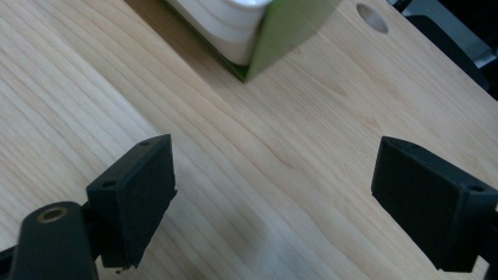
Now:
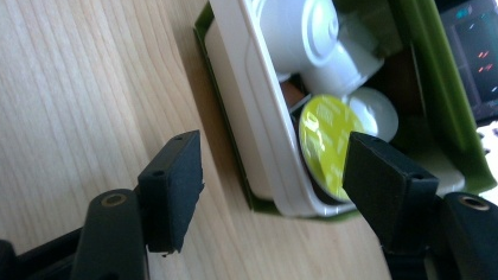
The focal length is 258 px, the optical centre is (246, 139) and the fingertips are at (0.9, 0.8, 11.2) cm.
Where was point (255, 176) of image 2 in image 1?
[222, 45]
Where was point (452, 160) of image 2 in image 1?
out of view
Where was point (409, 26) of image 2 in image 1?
out of view
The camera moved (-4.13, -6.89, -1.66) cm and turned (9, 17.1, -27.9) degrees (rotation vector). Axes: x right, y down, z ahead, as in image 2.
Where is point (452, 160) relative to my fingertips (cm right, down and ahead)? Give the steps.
Same point in image 1: out of view, so can't triangulate
Depth by eye ≈ 12.1 cm
Right of the camera = (x − centre x) × depth / focal length = (452 − 246) × 12.1 / 258 = 9.7 cm
Down from the camera = (y − centre y) × depth / focal length = (160 − 139) × 12.1 / 258 = 1.0 cm
Offset = (right, down, depth) − fingertips = (9.7, 1.0, 12.1) − (0.9, 0.8, 11.2) = (8.8, 0.2, 0.9) cm
Between the fingers? no
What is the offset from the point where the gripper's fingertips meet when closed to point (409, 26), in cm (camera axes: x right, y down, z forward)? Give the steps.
Same point in image 1: out of view, so can't triangulate
Depth by eye ≈ 12.6 cm
Right of the camera = (x − centre x) × depth / focal length = (409 − 246) × 12.6 / 258 = 8.0 cm
Down from the camera = (y − centre y) × depth / focal length = (26 − 139) × 12.6 / 258 = -5.5 cm
Offset = (right, down, depth) − fingertips = (8.0, -5.5, 12.6) − (0.9, 0.8, 11.2) = (7.1, -6.3, 1.4) cm
Between the fingers? no
